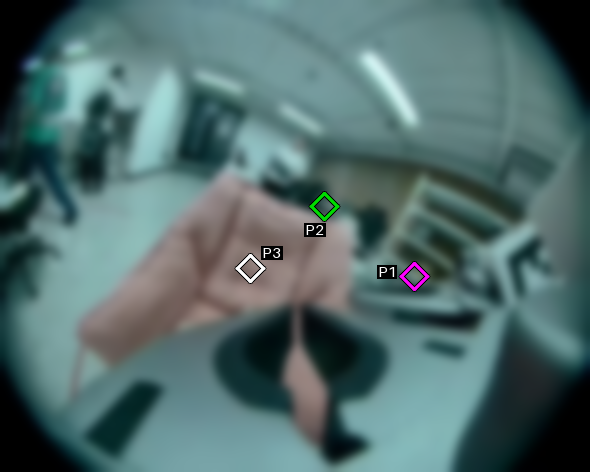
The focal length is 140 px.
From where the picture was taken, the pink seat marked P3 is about 526 mm away.
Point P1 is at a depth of 1567 mm.
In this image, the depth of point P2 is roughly 3201 mm.
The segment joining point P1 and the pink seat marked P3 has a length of 2167 mm.
